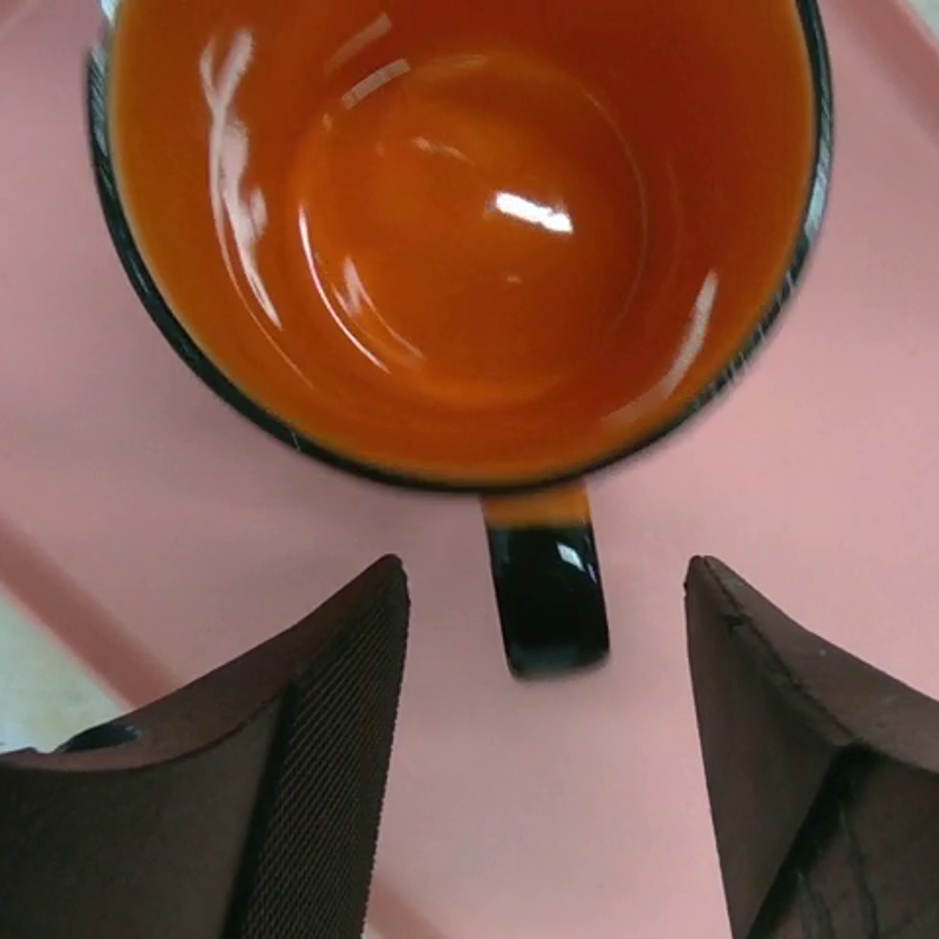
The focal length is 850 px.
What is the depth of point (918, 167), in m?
0.19
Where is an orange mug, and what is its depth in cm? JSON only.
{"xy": [505, 337], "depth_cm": 15.2}
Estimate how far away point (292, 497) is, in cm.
18.7
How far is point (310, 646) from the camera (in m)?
0.10
